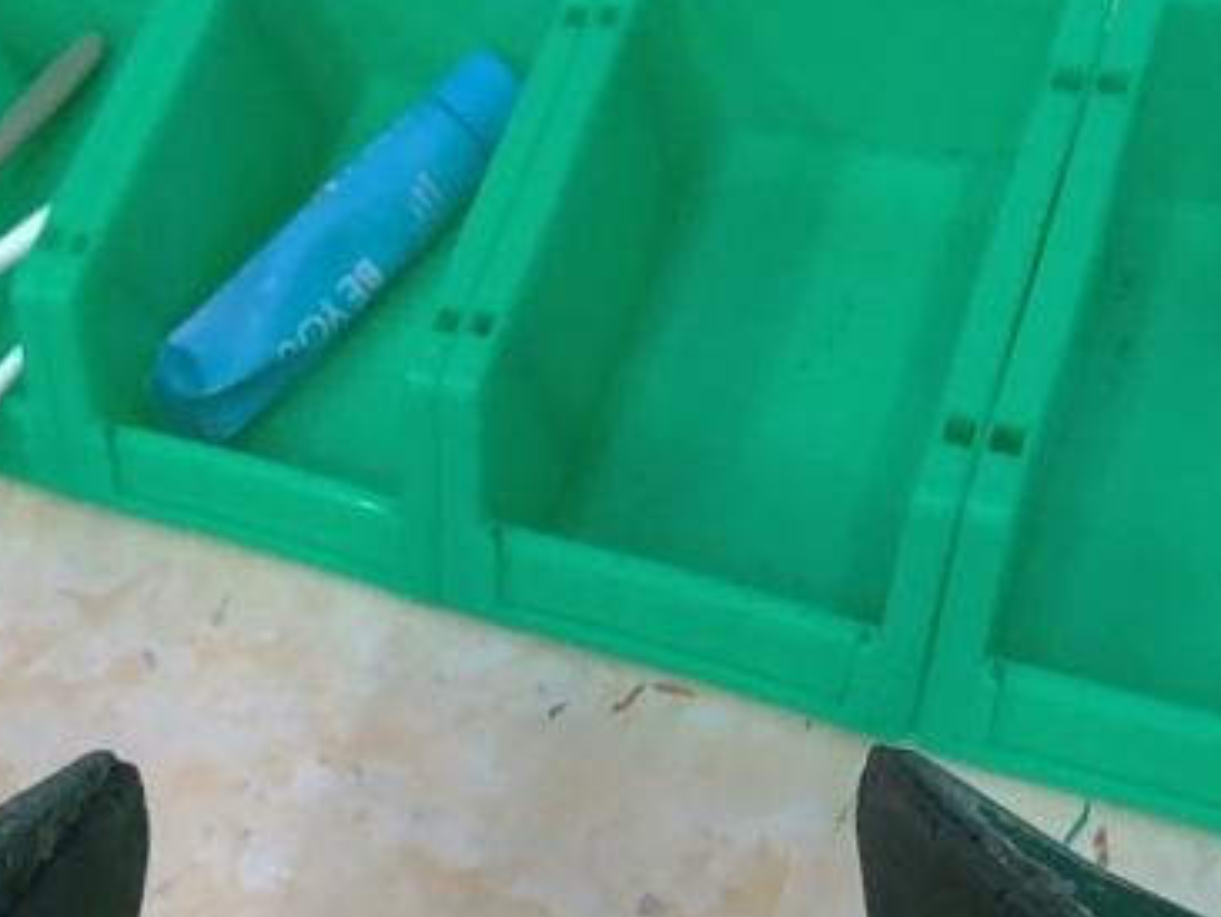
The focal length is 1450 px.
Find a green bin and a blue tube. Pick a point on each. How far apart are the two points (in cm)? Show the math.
Green bin: pixel (794, 624), depth ~ 32.9 cm
Blue tube: pixel (342, 239), depth ~ 42.2 cm
Offset across the image ~ 15.9 cm
Depth offset = 42.2 - 32.9 = 9.3 cm
Straight-line distance = sqrt(offset across the image**2 + depth offset**2) = sqrt(15.9**2 + 9.3**2) = 18.4 cm
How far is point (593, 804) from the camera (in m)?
0.377
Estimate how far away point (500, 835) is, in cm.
38.0
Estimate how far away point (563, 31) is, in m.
0.363
